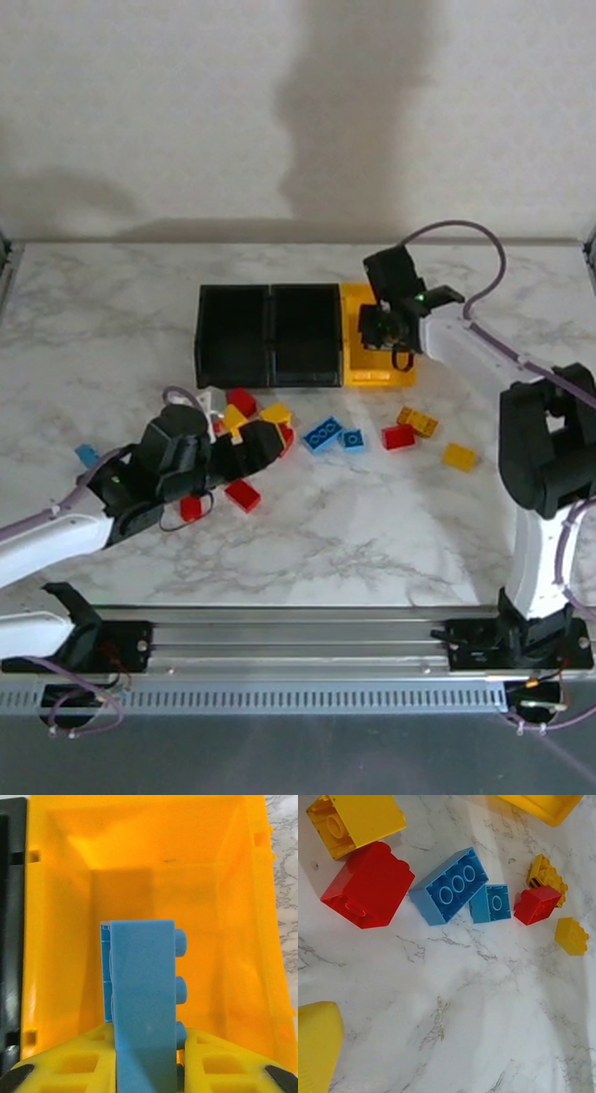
* **the yellow brick at <356, 815> separation from fingertips (m):** 0.13
* **the small blue brick at <491, 903> separation from fingertips (m):** 0.17
* **the red brick at <370, 885> separation from fingertips (m):** 0.10
* **the long blue brick at <450, 887> separation from fingertips (m):** 0.14
